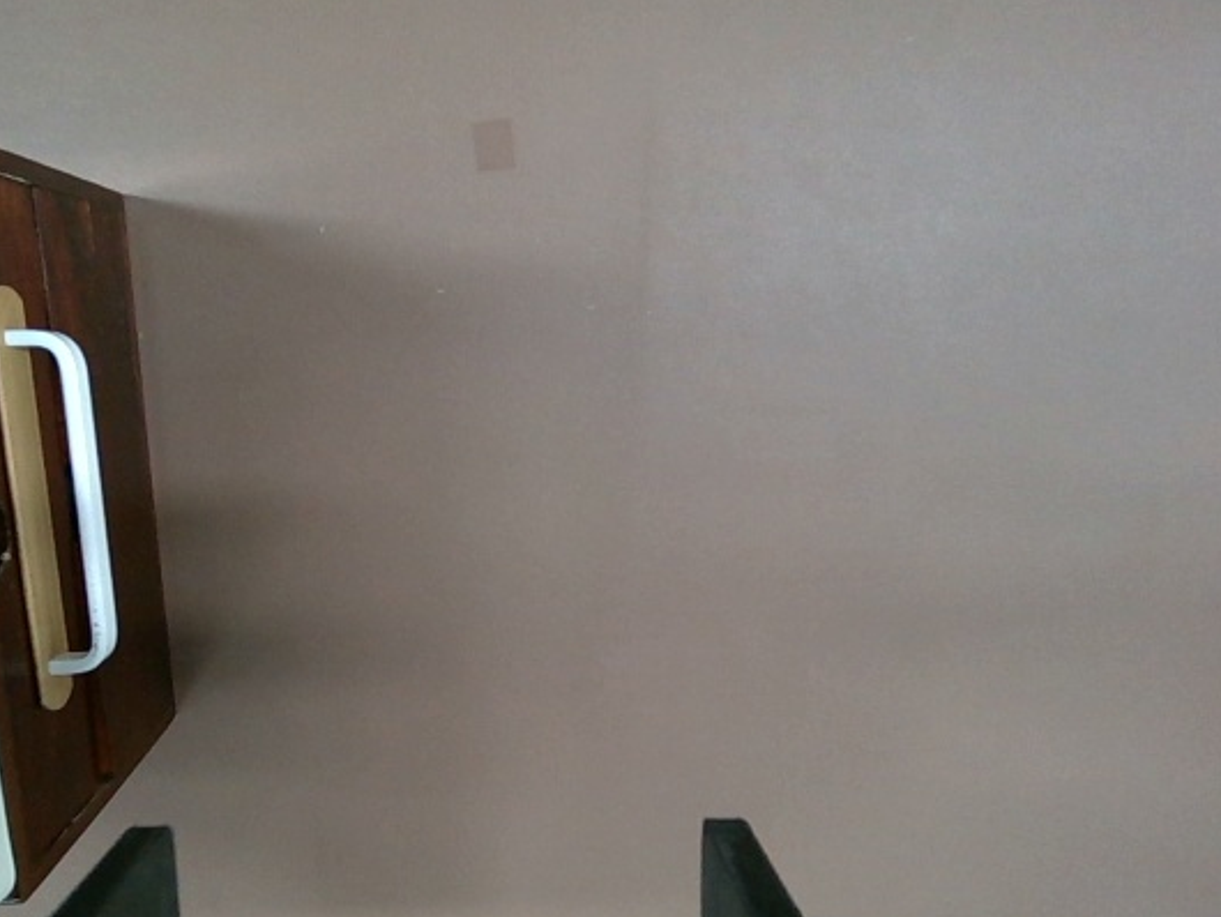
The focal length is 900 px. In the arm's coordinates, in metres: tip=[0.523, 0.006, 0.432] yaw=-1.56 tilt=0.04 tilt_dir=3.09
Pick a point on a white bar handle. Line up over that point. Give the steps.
White bar handle: at (65, 351)
Going straight down, the gripper lands at: (478, 454)
Offset right in the picture ≈ -0.190 m
Offset up in the picture ≈ 0.074 m
Picture right, in the arm's axes = (cos(yaw), sin(yaw)) = (cos(-1.56), sin(-1.56)) = (0.011, -1.000)
Picture up, in the arm's axes = (-sin(yaw), cos(yaw)) = (1.000, 0.011)
Move = offset right * picture right + offset up * picture up = -0.190 * (0.011, -1.000) + 0.074 * (1.000, 0.011) = (0.072, 0.191) m
Goal = tip + move = (0.523, 0.006) + (0.072, 0.191) = (0.595, 0.197) m
Length of the move = sqrt(0.072^2 + 0.191^2) = 0.204 m
Already lined up (within 0.02 m)? 0.204 >= 0.02, so no
